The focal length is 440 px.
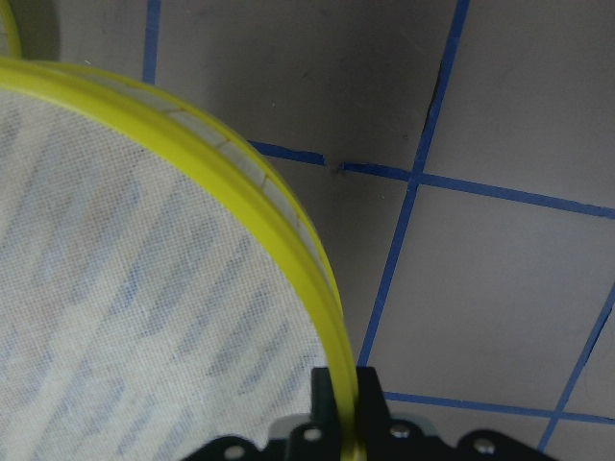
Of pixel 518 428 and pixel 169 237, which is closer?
pixel 169 237

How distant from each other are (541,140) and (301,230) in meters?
0.346

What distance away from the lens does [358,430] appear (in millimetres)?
134

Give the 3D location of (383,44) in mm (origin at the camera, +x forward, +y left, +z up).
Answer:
(359, -57, 148)

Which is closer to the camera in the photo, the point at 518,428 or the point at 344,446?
the point at 344,446

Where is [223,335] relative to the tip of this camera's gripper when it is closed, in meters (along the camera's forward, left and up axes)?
(0.003, 0.044, 0.020)

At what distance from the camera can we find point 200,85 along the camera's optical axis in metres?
0.361

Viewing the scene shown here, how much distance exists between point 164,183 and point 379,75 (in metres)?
0.268

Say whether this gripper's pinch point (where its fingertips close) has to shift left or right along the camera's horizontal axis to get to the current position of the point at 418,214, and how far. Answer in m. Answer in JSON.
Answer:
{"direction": "right", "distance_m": 0.086}

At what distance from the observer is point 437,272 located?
0.432 metres

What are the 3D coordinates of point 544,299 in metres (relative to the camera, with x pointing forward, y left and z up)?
(0.450, -0.234, -0.073)

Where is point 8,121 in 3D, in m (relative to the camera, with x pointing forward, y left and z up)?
(0.139, 0.096, 0.034)

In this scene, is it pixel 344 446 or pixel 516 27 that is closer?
pixel 344 446

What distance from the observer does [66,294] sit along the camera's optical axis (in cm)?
15.9

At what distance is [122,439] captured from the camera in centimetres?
18.4

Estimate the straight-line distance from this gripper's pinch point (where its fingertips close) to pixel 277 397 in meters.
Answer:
0.027

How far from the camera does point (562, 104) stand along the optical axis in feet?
1.262

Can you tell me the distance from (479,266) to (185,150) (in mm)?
382

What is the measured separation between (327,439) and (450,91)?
333 mm

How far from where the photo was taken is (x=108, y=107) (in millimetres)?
106

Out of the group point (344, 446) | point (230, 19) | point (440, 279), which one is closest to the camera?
point (344, 446)

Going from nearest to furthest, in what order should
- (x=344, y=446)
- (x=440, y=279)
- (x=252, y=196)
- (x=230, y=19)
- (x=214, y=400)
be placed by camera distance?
(x=252, y=196) < (x=344, y=446) < (x=214, y=400) < (x=230, y=19) < (x=440, y=279)

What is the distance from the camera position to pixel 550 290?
447 mm

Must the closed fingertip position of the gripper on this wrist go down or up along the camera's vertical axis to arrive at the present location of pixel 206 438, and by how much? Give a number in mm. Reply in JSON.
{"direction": "down", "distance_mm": 25}

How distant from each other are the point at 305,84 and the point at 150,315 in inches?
10.18

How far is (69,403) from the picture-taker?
180mm

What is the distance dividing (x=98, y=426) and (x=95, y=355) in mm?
37
